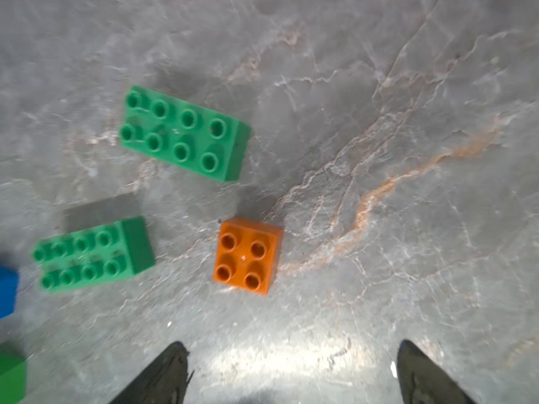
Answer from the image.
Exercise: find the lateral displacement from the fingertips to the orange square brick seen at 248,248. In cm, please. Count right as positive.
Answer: -2.4
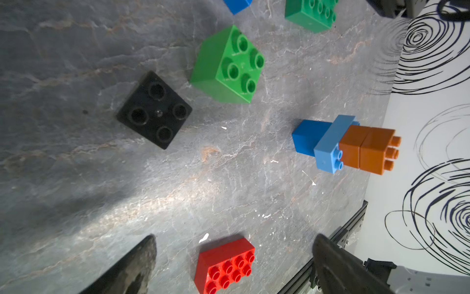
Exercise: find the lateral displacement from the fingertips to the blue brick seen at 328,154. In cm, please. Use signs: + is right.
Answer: 10.2
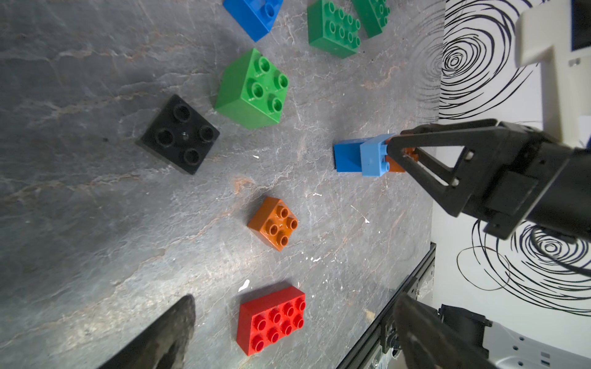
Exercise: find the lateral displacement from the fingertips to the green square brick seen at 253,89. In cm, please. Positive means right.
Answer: -2.4
